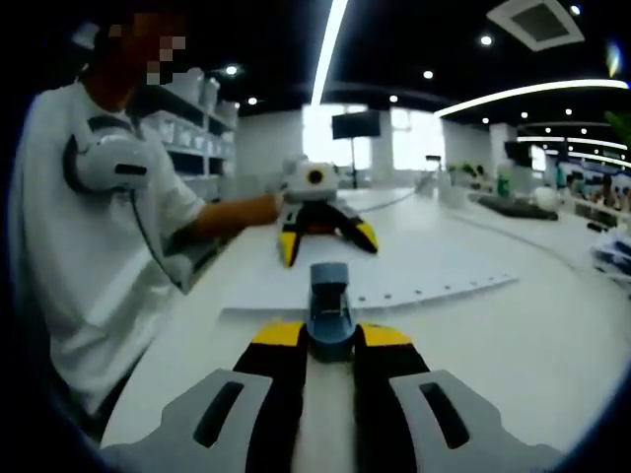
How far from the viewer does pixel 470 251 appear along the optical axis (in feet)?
0.79

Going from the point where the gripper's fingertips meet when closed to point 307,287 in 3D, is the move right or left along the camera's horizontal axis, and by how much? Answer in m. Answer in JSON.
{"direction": "left", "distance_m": 0.030}

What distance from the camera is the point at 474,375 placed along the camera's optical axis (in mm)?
74

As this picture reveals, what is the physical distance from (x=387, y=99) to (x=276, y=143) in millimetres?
2736

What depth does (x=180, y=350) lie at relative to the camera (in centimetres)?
10.3

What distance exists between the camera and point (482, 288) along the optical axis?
6.10 inches

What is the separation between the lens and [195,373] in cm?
8.7

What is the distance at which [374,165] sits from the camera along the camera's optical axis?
4.36 meters

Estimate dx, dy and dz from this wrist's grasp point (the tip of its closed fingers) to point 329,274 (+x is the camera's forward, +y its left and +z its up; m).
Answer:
(-0.016, 0.010, 0.032)

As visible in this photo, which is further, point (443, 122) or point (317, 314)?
point (443, 122)

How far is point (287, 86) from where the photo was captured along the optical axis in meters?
3.29

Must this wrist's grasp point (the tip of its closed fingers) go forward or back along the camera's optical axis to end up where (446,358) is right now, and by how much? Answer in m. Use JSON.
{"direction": "back", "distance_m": 0.034}

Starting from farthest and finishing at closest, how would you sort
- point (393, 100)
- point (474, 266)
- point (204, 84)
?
point (393, 100) > point (204, 84) > point (474, 266)

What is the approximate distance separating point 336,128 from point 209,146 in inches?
64.24

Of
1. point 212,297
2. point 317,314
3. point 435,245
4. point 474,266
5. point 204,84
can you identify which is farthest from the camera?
point 204,84

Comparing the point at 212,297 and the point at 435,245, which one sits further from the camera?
the point at 435,245

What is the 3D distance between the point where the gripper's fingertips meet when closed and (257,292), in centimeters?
9.8

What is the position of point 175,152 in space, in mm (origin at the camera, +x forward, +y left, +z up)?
(1486, 1410, 731)

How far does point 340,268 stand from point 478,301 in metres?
0.13

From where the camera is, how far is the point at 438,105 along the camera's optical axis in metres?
3.98

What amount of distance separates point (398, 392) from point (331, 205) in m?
0.29

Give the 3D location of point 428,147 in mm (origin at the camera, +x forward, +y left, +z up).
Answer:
(4322, -2422, 1988)

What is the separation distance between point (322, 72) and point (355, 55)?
61.7cm

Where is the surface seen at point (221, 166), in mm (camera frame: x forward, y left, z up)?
(2937, 1684, 1028)

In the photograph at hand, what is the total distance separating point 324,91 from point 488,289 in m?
4.43

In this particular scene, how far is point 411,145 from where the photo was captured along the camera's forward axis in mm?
4317

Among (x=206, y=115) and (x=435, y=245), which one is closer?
(x=435, y=245)
